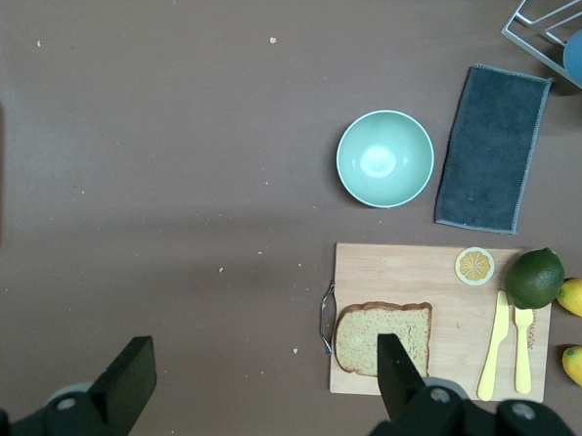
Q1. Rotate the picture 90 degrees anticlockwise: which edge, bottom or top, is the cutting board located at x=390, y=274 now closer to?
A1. top

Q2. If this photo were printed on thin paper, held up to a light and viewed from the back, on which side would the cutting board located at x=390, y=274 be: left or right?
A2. left

